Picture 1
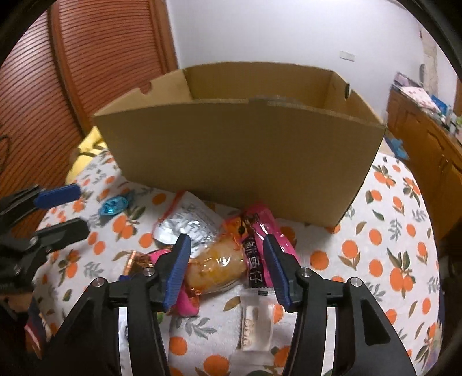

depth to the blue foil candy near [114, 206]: 204 mm
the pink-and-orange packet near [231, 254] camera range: 129 mm
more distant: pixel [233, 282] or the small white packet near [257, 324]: Pixel [233, 282]
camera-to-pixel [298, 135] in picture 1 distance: 104 mm
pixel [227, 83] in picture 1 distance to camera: 301 mm
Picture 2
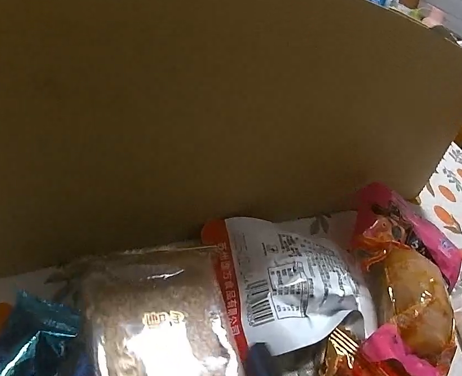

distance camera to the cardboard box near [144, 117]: 104 mm
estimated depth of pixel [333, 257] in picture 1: 142 mm
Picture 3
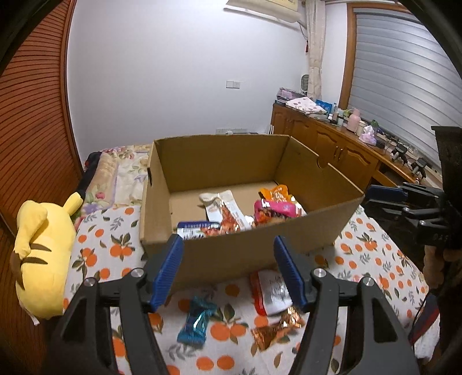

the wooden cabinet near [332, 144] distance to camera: 1369 mm
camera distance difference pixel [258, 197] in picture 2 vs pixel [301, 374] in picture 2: 39 mm
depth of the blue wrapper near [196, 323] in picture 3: 160 mm
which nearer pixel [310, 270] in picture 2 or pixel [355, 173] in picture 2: Pixel [310, 270] in picture 2
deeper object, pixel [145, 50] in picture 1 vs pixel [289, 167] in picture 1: Pixel [145, 50] in picture 1
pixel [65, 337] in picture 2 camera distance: 98 mm
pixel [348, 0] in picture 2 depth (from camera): 99 mm
